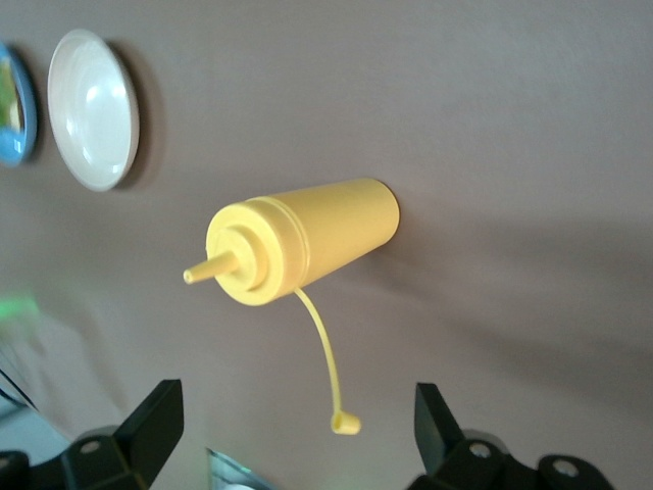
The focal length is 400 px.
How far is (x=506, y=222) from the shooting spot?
302 mm

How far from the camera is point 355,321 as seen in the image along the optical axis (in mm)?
399

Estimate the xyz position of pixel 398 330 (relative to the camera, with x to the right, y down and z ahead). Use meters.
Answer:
(0.066, 0.079, 0.375)

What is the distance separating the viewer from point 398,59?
317mm

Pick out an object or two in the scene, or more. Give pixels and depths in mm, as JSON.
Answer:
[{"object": "strap", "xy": [346, 421], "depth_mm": 190}, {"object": "yellow bottle", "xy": [301, 240], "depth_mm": 227}]

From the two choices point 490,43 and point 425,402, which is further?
point 490,43

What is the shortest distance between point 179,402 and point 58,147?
0.660 metres

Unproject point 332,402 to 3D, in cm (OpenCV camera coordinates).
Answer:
(0.4, 17.6, 44.3)

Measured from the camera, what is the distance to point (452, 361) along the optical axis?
353mm

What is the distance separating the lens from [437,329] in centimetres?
35.3

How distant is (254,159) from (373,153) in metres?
0.140

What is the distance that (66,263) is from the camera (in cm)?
71.0

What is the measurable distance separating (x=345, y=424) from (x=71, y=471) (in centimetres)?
12.1

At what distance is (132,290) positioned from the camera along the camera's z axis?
611 mm

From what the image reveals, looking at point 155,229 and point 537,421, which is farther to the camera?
point 155,229

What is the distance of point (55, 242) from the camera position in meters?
0.714

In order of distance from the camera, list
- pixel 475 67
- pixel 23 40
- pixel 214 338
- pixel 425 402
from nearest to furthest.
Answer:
pixel 425 402 < pixel 475 67 < pixel 214 338 < pixel 23 40

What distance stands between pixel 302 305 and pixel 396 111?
22.2 cm
